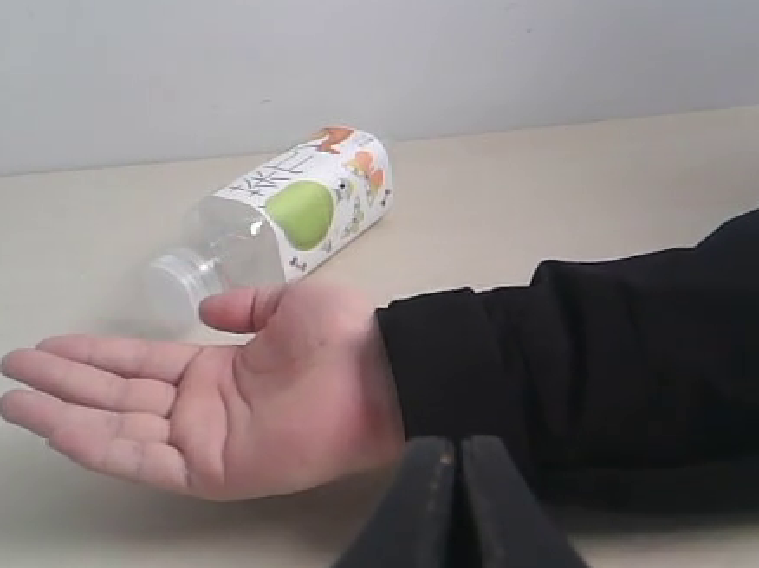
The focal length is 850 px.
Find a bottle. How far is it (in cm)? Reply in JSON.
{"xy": [264, 231], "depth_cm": 46.6}
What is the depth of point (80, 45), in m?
0.617
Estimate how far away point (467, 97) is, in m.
0.657
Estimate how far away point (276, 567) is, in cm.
33.4
